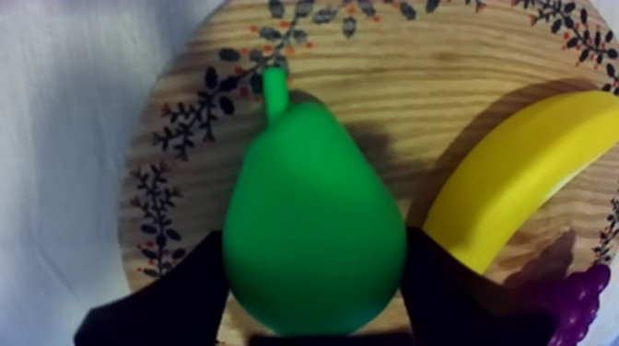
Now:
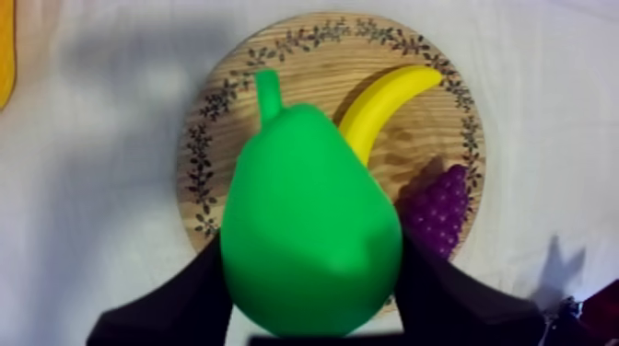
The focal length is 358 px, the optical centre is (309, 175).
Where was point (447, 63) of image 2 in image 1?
out of view
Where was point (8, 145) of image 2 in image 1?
out of view
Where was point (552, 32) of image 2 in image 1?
out of view
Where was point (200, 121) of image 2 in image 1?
[154, 157]
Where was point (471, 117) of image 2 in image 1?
out of view
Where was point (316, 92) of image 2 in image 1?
[414, 111]
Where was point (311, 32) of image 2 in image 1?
out of view
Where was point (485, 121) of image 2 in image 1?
out of view
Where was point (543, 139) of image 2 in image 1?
out of view
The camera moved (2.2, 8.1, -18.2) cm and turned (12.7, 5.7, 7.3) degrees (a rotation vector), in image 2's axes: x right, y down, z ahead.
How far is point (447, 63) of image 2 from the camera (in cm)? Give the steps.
Same point in image 1: out of view, so can't triangulate
Estimated depth ≈ 35.6 cm
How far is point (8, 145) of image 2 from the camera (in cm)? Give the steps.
Same point in image 1: out of view, so can't triangulate
Estimated depth ≈ 27.9 cm
